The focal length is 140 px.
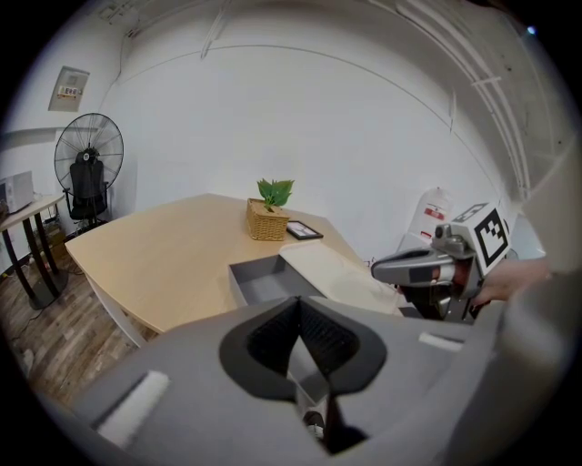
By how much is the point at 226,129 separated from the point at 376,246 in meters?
1.652

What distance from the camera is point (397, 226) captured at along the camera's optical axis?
113.0 centimetres

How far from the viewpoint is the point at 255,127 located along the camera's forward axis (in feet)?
2.833

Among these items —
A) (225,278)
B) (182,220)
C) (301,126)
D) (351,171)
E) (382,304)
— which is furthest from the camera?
(351,171)

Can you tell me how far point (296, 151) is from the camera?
933 mm

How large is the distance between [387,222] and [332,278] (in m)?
1.200

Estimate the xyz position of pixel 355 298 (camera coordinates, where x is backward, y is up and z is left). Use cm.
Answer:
(-20.1, -11.3, -10.3)

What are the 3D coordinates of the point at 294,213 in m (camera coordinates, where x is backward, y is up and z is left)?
(-0.996, 0.129, -0.011)

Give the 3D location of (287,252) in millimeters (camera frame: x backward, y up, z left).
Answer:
(-300, -48, 11)

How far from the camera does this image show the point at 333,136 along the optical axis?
89.2 cm

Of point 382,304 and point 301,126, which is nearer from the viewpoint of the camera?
point 382,304

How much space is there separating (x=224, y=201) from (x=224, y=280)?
2.482ft

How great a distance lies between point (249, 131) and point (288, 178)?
477 mm

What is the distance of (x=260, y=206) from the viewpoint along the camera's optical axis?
0.544 m

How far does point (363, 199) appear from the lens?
1055mm

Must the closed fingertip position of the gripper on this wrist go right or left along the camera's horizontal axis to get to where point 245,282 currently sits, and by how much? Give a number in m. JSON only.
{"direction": "left", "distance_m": 0.106}

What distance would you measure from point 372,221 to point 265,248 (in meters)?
1.061

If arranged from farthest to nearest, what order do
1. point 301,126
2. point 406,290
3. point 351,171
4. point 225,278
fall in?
point 351,171
point 301,126
point 225,278
point 406,290

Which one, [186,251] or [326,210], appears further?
[326,210]

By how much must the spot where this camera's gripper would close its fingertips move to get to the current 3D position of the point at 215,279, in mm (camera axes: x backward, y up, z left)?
(-149, -50, 170)

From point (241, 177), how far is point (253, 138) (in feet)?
1.005

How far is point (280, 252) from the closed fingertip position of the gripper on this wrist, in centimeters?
18.7

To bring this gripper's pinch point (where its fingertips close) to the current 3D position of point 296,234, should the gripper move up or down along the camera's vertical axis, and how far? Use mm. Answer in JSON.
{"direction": "up", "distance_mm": 39}

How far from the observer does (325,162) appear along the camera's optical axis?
3.151 ft

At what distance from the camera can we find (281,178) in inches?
39.43

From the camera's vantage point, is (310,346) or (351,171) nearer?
(310,346)

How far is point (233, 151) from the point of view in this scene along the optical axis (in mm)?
921
